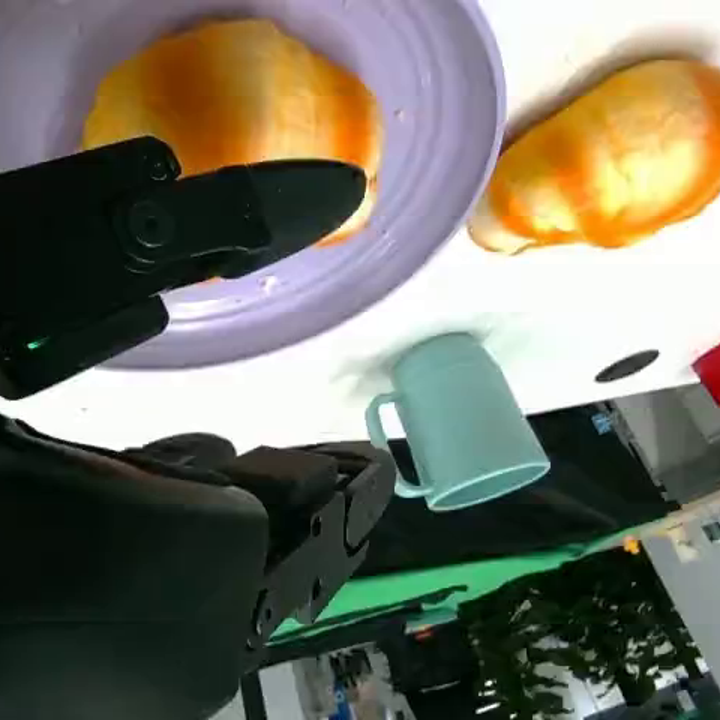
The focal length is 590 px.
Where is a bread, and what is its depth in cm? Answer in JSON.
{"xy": [236, 98], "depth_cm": 14.5}
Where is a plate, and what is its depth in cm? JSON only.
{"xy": [431, 180], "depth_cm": 22.6}
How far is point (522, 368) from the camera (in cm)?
46.7
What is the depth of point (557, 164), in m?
0.218
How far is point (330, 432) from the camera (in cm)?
48.1
